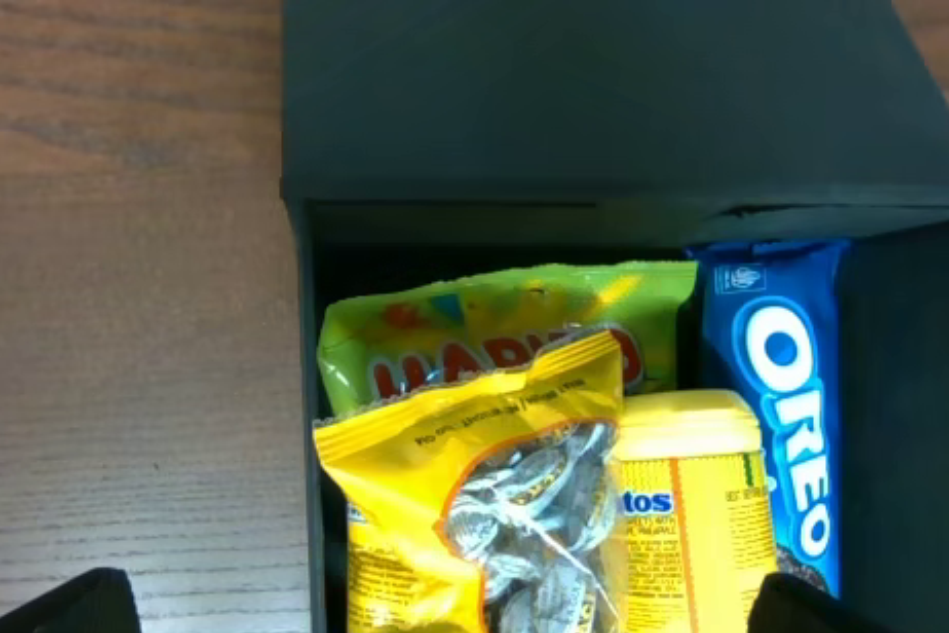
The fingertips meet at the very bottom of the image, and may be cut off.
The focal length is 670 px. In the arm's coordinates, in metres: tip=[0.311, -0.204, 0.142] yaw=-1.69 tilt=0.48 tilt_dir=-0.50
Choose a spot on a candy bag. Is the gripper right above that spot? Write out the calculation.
Candy bag: at (481, 514)
Spot straight below the gripper: (389, 524)
Error right in the image: about 0.021 m
Error up in the image: about 0.001 m
Image right, in the arm's axes = (cos(yaw), sin(yaw)) = (cos(-1.69), sin(-1.69)) = (-0.119, -0.993)
Image up, in the arm's axes = (-sin(yaw), cos(yaw)) = (0.993, -0.119)
Move = error right * image right + error up * image up = 0.021 * (-0.119, -0.993) + 0.001 * (0.993, -0.119) = (-0.002, -0.021) m
Target = tip + move = (0.311, -0.204) + (-0.002, -0.021) = (0.309, -0.225) m
Length of the move = sqrt((-0.002)^2 + (-0.021)^2) = 0.021 m
Lined up (within 0.02 m)? 0.021 >= 0.02, so no
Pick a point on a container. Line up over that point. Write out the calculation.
Container: at (596, 93)
Spot straight below the gripper: (389, 524)
Error right in the image: about 0.057 m
Error up in the image: about 0.106 m
Image right, in the arm's axes = (cos(yaw), sin(yaw)) = (cos(-1.69), sin(-1.69)) = (-0.119, -0.993)
Image up, in the arm's axes = (-sin(yaw), cos(yaw)) = (0.993, -0.119)
Move = error right * image right + error up * image up = 0.057 * (-0.119, -0.993) + 0.106 * (0.993, -0.119) = (0.098, -0.069) m
Target = tip + move = (0.311, -0.204) + (0.098, -0.069) = (0.409, -0.273) m
Length of the move = sqrt(0.098^2 + (-0.069)^2) = 0.120 m
Lined up before the move (within 0.02 m)? 0.120 >= 0.02, so no
